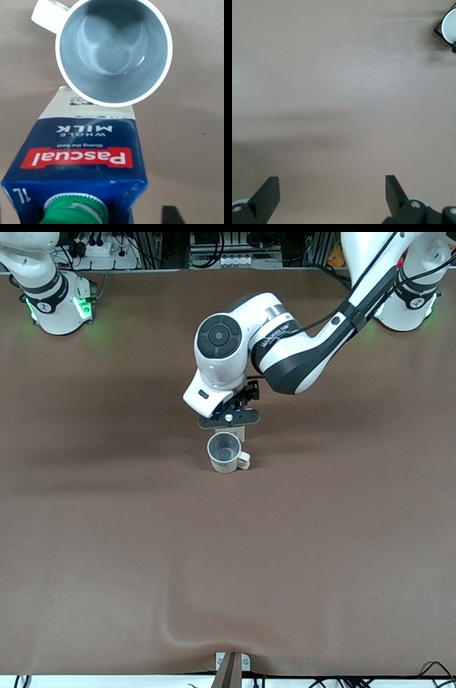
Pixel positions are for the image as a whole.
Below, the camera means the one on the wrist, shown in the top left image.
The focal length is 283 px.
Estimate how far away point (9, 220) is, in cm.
36.5
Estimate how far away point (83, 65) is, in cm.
28.4
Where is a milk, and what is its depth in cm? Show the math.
Location: (74, 211)
Edge pixels: (2, 186), (146, 186)
Apparent span = 146 - 2 = 144 px
Physical span ≈ 6.5 cm
Distance = focal length · physical span / apparent span = 283 · 6.5 / 144 = 12.8 cm
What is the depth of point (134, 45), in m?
0.286
